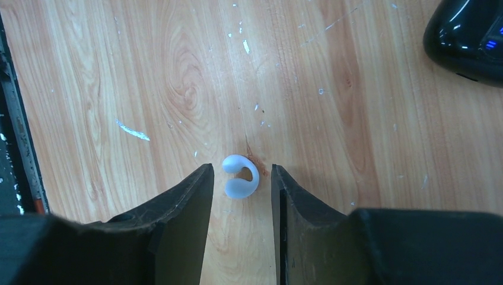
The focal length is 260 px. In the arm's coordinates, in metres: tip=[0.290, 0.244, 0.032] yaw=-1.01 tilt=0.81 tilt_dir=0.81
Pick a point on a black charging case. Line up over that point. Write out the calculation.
Black charging case: pixel (463, 34)
Going straight down, the gripper lands at: (245, 167)
Offset right in the picture ≈ 0.106 m
Offset up in the picture ≈ 0.068 m
Picture right, in the arm's axes = (cos(yaw), sin(yaw)) = (cos(-1.01), sin(-1.01)) = (0.532, -0.847)
Picture up, in the arm's axes = (-sin(yaw), cos(yaw)) = (0.847, 0.532)
Move = offset right · picture right + offset up · picture up = 0.106 · (0.532, -0.847) + 0.068 · (0.847, 0.532) = (0.114, -0.054) m
New position = tip + move = (0.290, 0.244) + (0.114, -0.054) = (0.404, 0.190) m
Distance to move = √(0.114² + (-0.054)²) = 0.126 m
Lined up to begin with (within 0.02 m)? 0.126 ≥ 0.02, so no
